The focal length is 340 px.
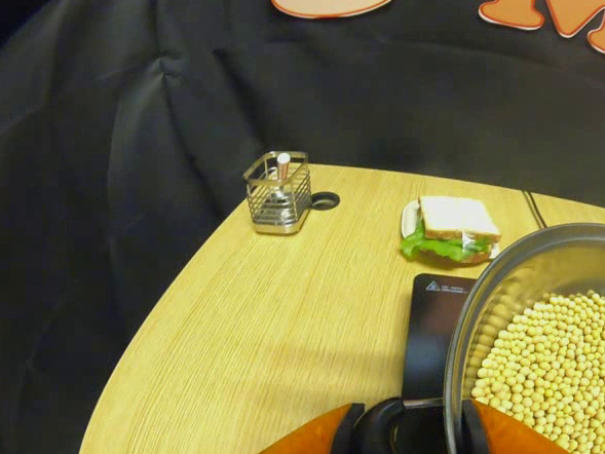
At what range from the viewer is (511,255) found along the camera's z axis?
0.171m

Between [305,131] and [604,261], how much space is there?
1.633ft

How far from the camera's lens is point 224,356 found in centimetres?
26.4

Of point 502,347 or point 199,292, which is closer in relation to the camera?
point 502,347

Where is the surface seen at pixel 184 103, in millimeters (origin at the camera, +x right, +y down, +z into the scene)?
(-253, -279, 589)

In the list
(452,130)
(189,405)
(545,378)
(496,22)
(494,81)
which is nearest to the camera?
(545,378)

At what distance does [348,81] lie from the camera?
18.46 inches

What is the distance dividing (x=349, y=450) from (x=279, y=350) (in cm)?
16.6

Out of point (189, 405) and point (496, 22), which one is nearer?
point (189, 405)

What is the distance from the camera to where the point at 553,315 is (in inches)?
6.97

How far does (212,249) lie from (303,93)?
12.41 inches

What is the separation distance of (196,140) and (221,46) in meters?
0.227

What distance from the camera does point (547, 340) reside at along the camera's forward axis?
0.163 meters

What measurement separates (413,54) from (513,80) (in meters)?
0.149

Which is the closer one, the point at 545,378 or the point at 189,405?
the point at 545,378

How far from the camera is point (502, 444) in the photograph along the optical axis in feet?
0.252

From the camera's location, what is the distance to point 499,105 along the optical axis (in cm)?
38.9

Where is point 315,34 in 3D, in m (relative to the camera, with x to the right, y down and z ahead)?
(-0.007, -0.336, 0.428)

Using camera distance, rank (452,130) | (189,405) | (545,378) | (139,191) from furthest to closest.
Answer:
(139,191)
(452,130)
(189,405)
(545,378)

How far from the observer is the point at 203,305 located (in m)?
0.323

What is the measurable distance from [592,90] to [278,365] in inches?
21.74

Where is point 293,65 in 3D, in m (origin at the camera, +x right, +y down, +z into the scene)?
(-0.035, -0.297, 0.480)

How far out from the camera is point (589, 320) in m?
0.165
